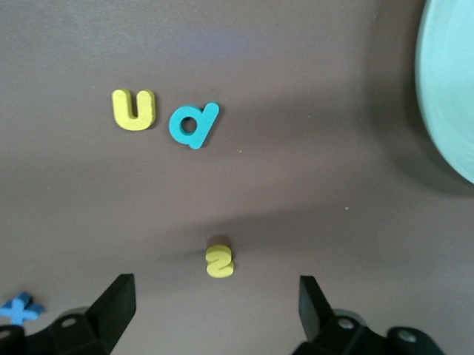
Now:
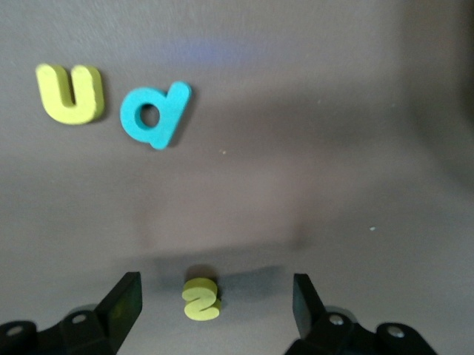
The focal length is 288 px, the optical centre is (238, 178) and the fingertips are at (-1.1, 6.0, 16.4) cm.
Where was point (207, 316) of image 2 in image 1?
[224, 274]
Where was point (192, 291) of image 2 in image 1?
[213, 254]
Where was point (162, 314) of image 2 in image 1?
[188, 273]
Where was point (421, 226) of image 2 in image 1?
[381, 206]
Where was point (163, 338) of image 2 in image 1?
[188, 292]
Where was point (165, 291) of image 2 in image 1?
[192, 255]
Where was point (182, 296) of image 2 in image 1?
[205, 257]
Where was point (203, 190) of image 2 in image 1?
[224, 178]
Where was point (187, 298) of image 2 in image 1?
[209, 259]
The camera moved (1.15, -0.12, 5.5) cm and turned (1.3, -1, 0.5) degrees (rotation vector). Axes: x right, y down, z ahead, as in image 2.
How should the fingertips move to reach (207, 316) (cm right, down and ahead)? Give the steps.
Match in image 1: (224, 274)
Lens distortion: small
Without the rotation = (224, 274) rotated by (-1.3, 1, -0.5) degrees = (230, 281)
Shift in y = 281 - 316 = -35 px
Pixels from centre = 281 - 178 = 103 px
Depth = (focal length × move down - pixels from centre × move ahead) / shift = (288 × (-0.12) - 103 × 5.5) / (-35) = (-34.56 - 566.5) / (-35) = -601.06 / (-35) = 17.2 cm
Right of the camera ≈ -1.9 cm
Down from the camera ≈ 8.4 cm
Offset = (right, down, depth) - fingertips = (-1.9, 8.4, 17.2) - (-1.1, 6.0, 16.4) = (-0.8, 2.4, 0.8) cm
Between the fingers? no
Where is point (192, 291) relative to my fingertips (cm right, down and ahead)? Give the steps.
Match in image 1: (213, 254)
Lens distortion: small
Without the rotation = (213, 254) rotated by (-1.3, 1, -0.5) degrees = (219, 261)
Shift in y = 261 - 291 = -30 px
Pixels from centre = 261 - 178 = 83 px
Depth = (focal length × move down - pixels from centre × move ahead) / shift = (288 × (-0.12) - 83 × 5.5) / (-30) = (-34.56 - 456.5) / (-30) = -491.06 / (-30) = 16.4 cm
Right of the camera = (x - centre x) × depth / focal length = (192 - 238) × 16.4 / 288 = -2.6 cm
Down from the camera = (y - centre y) × depth / focal length = (291 - 178) × 16.4 / 288 = 6.4 cm
Offset = (right, down, depth) - fingertips = (-2.6, 6.4, 16.4) - (-1.1, 6.0, 16.4) = (-1.5, 0.4, 0.0) cm
Between the fingers? yes
